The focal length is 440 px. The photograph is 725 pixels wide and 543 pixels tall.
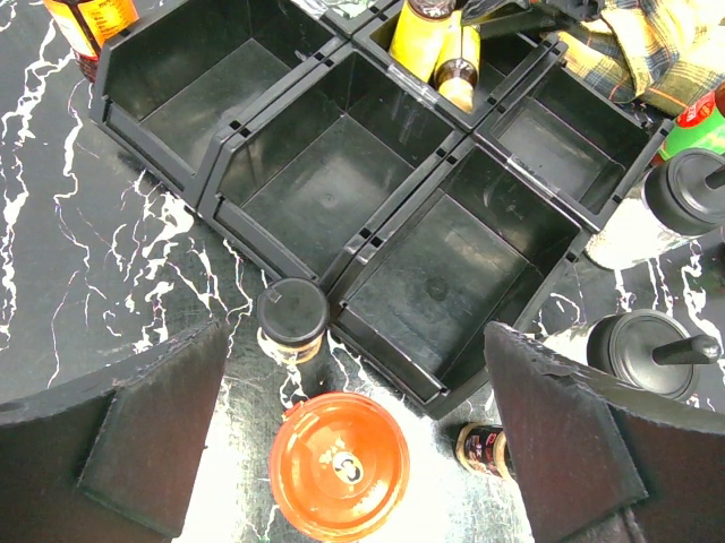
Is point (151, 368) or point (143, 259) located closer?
point (151, 368)

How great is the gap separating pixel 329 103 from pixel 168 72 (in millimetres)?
138

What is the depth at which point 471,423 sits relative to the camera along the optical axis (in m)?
0.34

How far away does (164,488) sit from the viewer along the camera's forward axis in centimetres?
10.2

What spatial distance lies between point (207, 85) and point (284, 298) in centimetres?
26.2

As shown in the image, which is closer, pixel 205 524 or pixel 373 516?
pixel 373 516

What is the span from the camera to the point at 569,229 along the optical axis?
0.34 m

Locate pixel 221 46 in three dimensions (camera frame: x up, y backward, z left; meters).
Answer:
(0.210, -0.401, 0.131)

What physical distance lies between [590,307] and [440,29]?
0.27 meters

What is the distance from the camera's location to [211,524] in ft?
1.00

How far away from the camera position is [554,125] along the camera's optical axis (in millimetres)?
446

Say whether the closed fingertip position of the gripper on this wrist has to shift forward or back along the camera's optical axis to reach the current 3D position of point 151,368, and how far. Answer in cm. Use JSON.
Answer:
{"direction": "back", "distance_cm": 5.2}

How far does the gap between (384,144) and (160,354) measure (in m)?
0.34

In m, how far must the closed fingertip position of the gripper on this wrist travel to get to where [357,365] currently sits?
0.21

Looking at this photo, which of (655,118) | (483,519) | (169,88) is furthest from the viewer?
(655,118)

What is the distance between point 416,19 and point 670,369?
0.30 m

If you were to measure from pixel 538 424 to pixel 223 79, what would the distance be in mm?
411

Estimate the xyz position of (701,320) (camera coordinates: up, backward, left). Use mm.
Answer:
(-42, -405, -313)

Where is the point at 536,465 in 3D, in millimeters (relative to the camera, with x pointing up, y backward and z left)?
(-47, -107, -42)

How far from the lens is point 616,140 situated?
1.424 feet

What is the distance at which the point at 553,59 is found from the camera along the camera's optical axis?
1.221 ft

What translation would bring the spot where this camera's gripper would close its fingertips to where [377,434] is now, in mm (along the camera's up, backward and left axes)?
(-58, -63, -8)

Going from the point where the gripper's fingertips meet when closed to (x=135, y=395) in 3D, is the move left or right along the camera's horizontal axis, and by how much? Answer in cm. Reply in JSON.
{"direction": "left", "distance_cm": 4.4}

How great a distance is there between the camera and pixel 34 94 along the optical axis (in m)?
0.38

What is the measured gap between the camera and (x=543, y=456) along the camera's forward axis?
104 millimetres

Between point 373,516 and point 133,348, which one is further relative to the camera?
point 133,348

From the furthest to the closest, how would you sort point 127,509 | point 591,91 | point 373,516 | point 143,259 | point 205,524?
point 591,91
point 143,259
point 205,524
point 373,516
point 127,509
